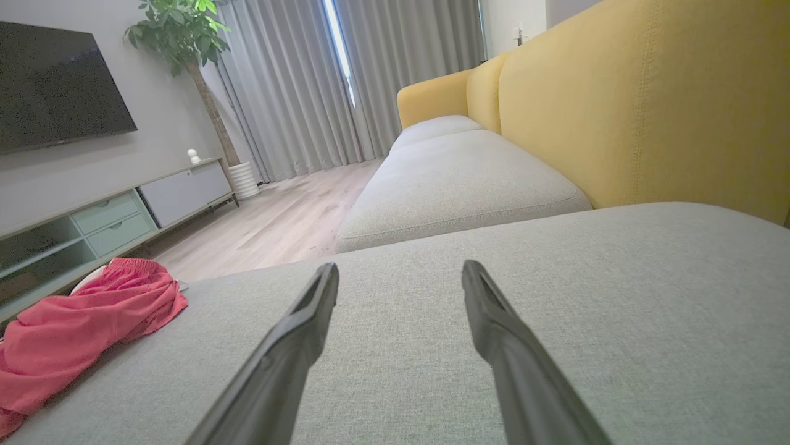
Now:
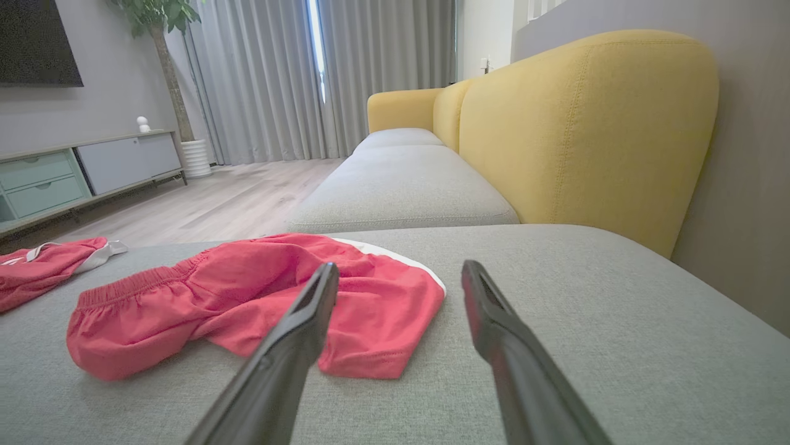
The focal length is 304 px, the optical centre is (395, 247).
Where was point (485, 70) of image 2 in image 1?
[518, 41]
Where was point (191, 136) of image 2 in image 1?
[237, 160]
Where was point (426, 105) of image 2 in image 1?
[458, 90]
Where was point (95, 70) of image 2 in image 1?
[146, 114]
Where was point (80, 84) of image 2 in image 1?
[134, 128]
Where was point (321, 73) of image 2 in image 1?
[347, 78]
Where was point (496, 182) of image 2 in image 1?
[553, 161]
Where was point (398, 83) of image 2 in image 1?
[425, 73]
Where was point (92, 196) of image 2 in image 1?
[159, 229]
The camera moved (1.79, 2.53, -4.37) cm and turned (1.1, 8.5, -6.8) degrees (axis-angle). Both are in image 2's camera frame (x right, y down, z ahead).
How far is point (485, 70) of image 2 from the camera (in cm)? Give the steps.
Same point in image 1: (518, 41)
Lens distortion: small
Corrected for the turn = (518, 41) rotated by (-1.1, -8.5, 6.8) degrees = (488, 72)
Shift in x = 488 - 485 = 3 px, too small to triangulate
Depth ≈ 211.0 cm
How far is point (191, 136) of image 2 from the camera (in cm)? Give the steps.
Same point in image 1: (237, 160)
Lens distortion: small
Corrected for the turn = (237, 160) rotated by (-1.1, -8.5, 6.8) degrees = (188, 136)
Shift in x = 188 - 191 = -3 px, too small to triangulate
Depth ≈ 303.4 cm
